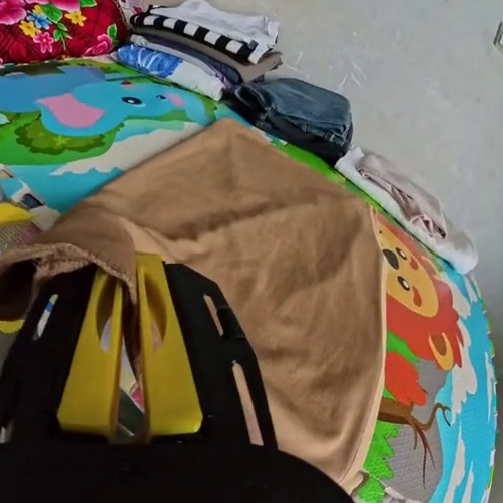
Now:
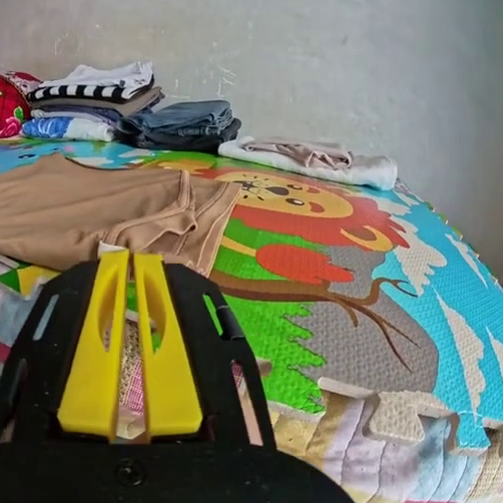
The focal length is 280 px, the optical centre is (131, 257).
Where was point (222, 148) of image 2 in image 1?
[341, 164]
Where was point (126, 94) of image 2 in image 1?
[254, 58]
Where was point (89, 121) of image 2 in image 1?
[202, 72]
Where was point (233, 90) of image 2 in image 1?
[357, 90]
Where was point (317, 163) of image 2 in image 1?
[419, 224]
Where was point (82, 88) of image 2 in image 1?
[203, 32]
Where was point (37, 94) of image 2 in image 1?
[146, 20]
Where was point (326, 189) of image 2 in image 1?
[421, 263]
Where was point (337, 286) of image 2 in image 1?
[416, 409]
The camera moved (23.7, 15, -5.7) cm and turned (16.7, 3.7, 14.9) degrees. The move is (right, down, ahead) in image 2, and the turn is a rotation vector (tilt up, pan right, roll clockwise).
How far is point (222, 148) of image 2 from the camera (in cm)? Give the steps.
In image 1: (341, 164)
Lens distortion: too large to triangulate
Depth by eye ≈ 91.9 cm
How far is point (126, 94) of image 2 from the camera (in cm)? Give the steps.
In image 1: (254, 58)
Lens distortion: too large to triangulate
Depth by eye ≈ 105.9 cm
